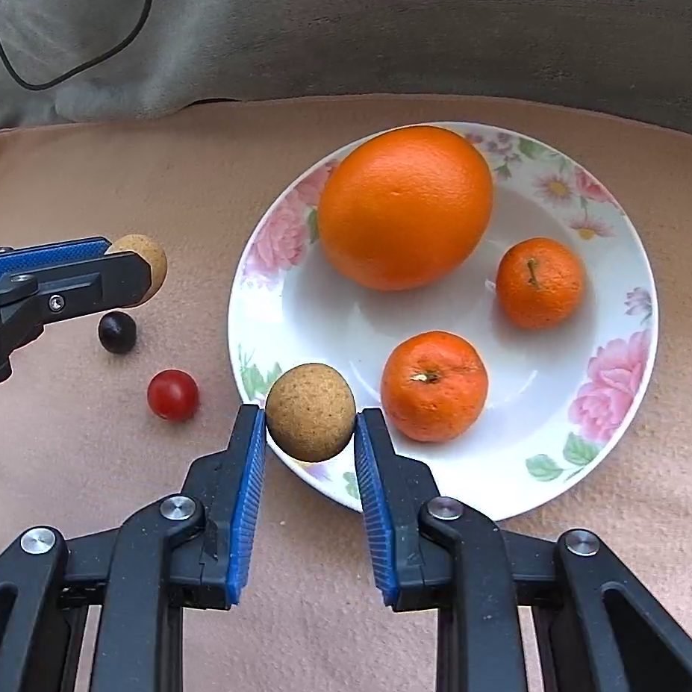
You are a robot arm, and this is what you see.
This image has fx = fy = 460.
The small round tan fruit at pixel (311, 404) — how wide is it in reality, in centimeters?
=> 2.4
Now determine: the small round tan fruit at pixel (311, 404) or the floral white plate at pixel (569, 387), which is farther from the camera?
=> floral white plate
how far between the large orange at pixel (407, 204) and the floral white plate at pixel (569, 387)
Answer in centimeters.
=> 9.5
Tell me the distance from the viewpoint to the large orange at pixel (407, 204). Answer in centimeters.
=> 16.0
